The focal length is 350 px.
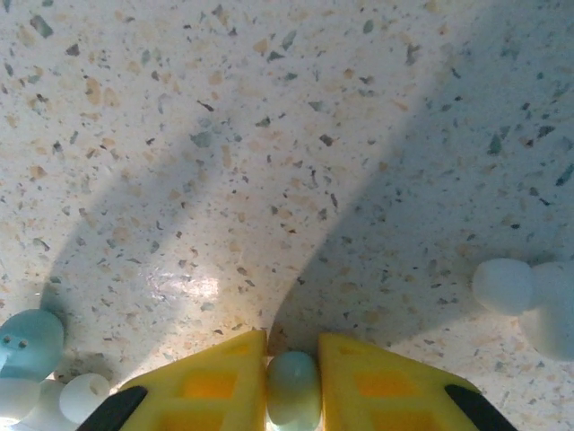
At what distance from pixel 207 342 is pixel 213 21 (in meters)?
0.078

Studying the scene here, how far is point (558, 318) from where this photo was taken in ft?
0.230

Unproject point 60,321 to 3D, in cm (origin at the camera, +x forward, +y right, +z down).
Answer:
(9.9, -6.5, 2.9)

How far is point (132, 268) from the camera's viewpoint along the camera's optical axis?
91 millimetres

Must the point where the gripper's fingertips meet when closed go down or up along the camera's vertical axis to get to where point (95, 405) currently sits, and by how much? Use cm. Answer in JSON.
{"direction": "down", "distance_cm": 1.8}

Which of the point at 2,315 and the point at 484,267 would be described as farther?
the point at 2,315

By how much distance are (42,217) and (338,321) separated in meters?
0.080

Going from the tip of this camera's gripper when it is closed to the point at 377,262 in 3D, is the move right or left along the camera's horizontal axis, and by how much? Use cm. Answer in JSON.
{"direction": "right", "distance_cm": 2.0}

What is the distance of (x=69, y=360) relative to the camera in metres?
0.104

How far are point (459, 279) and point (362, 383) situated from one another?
3.4 centimetres

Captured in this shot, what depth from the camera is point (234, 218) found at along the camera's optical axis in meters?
0.083

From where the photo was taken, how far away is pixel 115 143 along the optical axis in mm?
80

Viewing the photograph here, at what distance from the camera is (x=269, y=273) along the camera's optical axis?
87 mm

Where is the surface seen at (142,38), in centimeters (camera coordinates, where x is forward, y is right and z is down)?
(7.2, -3.0, -3.7)

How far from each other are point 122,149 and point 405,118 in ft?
0.207

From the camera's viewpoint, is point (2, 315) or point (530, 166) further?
point (2, 315)

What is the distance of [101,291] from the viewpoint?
9.4cm

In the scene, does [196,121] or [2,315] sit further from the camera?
[2,315]

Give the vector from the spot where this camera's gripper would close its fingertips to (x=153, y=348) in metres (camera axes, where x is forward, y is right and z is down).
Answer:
(0.006, -0.040, 0.002)

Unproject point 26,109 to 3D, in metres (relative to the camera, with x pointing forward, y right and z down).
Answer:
(0.080, -0.060, -0.025)

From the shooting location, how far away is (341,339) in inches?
3.27

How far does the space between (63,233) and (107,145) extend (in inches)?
1.09

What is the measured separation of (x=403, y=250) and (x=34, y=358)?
0.317ft

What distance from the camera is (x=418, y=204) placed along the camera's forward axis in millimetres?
77

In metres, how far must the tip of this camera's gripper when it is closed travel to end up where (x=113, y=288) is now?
0.051
